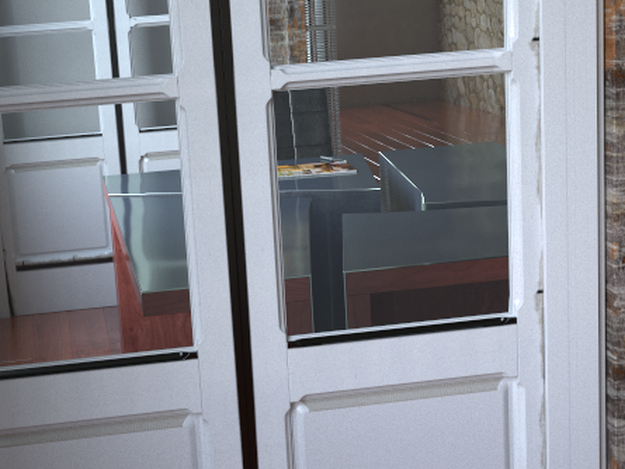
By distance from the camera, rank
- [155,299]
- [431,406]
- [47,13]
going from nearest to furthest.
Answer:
1. [47,13]
2. [155,299]
3. [431,406]

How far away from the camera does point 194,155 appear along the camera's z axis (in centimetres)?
197

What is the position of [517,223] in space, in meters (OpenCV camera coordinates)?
(0.34, -0.02, 2.12)

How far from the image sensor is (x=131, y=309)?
2018 mm

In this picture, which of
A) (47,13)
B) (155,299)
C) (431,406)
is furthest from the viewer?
(431,406)

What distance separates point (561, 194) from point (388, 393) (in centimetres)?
45

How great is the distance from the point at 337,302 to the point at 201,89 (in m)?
0.43

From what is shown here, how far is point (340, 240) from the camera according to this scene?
207cm

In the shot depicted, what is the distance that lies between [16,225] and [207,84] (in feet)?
1.24

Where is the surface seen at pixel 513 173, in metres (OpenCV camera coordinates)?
(0.33, -0.10, 2.11)

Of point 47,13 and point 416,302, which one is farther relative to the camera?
point 416,302

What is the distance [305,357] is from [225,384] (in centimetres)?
14

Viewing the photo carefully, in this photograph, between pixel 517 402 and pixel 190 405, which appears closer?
pixel 190 405

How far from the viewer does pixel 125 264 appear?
2.00 meters

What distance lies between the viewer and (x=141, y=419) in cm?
206

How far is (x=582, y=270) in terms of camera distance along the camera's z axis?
7.04 feet

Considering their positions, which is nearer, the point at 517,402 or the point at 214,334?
the point at 214,334

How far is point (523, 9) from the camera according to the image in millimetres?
2045

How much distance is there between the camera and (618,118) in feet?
6.87

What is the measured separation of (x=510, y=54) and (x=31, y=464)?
40.8 inches

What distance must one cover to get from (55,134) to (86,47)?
0.48 ft

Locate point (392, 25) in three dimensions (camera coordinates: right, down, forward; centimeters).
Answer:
(13, -34, 202)

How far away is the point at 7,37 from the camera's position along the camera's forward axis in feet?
6.21
